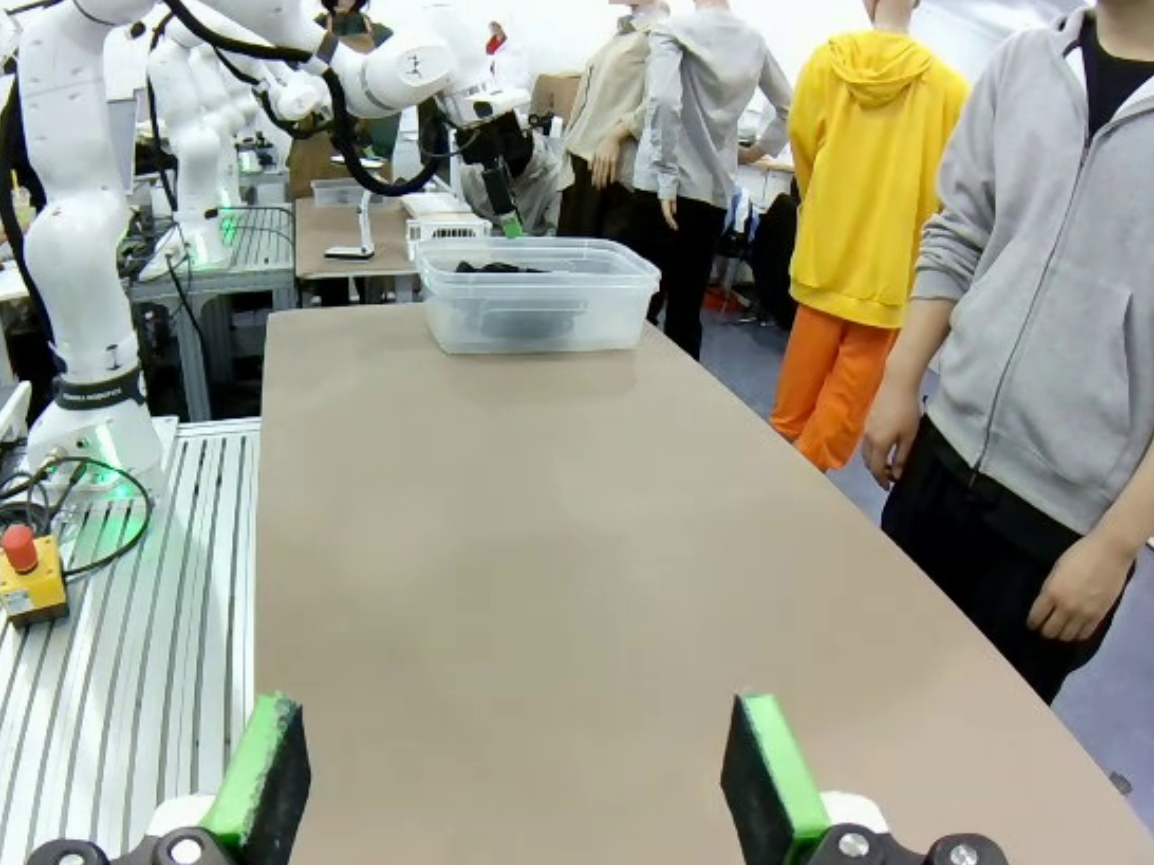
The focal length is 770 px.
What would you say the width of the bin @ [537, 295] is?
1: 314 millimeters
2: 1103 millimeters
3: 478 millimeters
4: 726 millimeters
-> 1
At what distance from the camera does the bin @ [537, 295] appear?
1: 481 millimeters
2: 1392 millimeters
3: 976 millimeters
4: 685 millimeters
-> 3
